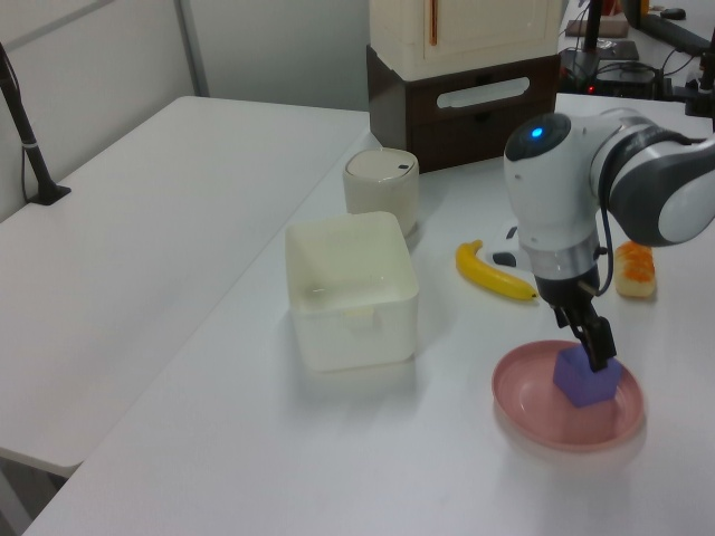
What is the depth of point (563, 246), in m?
0.76
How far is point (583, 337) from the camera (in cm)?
85.6
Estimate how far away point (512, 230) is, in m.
0.83
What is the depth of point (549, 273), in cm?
79.1
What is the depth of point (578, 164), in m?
0.70
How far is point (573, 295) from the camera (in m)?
0.81
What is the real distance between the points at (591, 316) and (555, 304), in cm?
4.5
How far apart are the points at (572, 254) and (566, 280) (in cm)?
5.0
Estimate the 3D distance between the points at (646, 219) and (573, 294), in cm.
17.4
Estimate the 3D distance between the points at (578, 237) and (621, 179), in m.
0.09
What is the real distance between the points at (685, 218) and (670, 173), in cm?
4.6
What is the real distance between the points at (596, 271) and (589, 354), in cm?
11.0
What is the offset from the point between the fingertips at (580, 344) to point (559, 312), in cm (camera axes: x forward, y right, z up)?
1.6, -2.4, 4.3
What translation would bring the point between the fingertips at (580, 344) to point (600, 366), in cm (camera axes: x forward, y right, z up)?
-5.0, 1.0, -2.3
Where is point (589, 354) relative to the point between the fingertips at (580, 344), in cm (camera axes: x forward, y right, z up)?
-7.2, -1.2, -0.5
